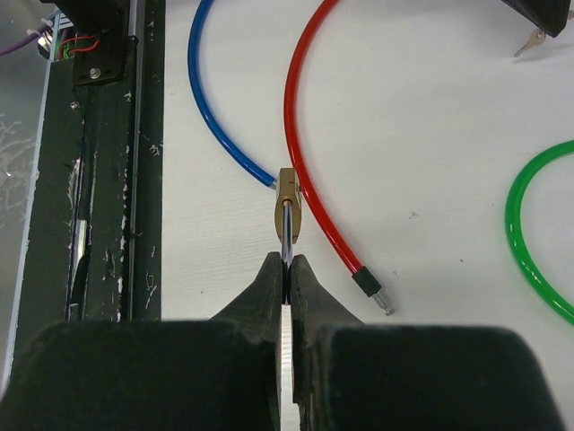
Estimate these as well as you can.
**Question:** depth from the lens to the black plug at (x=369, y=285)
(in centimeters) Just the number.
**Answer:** 32.1

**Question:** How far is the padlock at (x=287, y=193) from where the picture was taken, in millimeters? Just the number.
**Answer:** 164

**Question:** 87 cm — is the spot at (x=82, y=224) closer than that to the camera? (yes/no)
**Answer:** yes

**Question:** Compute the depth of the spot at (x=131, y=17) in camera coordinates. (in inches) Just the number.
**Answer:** 19.0

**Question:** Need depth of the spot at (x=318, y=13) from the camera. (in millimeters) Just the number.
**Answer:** 428

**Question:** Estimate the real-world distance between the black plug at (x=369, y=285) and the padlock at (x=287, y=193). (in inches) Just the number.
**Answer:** 7.4

